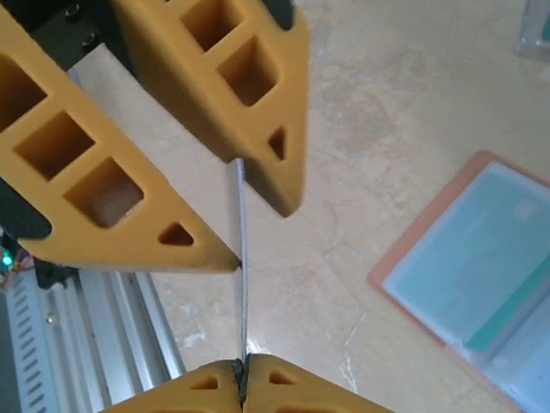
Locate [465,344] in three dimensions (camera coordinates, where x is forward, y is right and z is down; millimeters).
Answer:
(245, 97, 71)

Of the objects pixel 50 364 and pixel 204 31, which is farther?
pixel 50 364

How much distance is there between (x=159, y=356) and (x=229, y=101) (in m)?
0.287

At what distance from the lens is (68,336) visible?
380 mm

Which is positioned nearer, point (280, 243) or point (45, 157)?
point (45, 157)

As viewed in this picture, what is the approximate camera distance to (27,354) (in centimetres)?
39.3

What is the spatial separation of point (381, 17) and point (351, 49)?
32mm

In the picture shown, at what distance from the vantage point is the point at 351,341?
279 mm

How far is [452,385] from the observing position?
248 millimetres

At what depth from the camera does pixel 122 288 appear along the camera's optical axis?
37.5 centimetres

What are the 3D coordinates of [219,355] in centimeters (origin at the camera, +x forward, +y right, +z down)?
(31.3, -3.7, 10.0)

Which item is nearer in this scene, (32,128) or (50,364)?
(32,128)

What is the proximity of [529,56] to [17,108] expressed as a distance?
30.6 centimetres

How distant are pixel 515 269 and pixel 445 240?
0.038m

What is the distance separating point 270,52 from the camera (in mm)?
91

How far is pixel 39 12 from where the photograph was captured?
0.110 m

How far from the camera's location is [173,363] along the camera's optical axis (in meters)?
0.326

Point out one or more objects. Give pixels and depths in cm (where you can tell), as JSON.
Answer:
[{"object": "holder", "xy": [423, 298], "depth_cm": 26.3}, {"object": "teal card", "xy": [530, 273], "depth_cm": 24.4}, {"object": "edge-on card", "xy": [243, 286]}]
